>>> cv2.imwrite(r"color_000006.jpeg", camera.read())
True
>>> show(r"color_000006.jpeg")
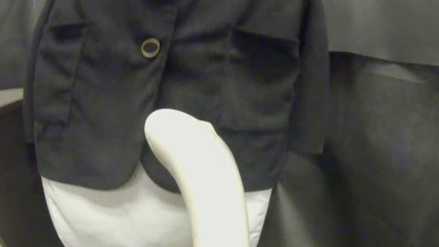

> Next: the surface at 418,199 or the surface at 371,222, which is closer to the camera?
The surface at 418,199.
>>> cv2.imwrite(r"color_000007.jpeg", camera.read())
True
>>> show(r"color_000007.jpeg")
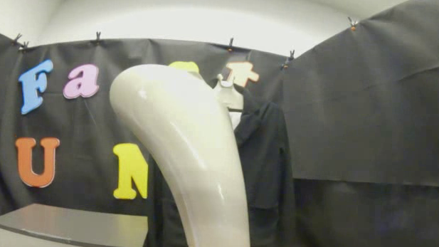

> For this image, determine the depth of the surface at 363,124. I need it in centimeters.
I'd estimate 59.9 cm.
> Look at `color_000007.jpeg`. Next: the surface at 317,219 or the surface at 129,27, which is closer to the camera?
The closer one is the surface at 317,219.
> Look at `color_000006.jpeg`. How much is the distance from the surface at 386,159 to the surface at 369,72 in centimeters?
Somewhere around 20.3 cm.
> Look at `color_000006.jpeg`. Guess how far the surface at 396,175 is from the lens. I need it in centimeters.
The surface at 396,175 sits about 32.8 cm away.
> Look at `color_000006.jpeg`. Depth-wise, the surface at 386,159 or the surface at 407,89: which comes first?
The surface at 407,89 is closer.
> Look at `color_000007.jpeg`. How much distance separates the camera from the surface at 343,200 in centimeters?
About 62.1 cm from the camera.
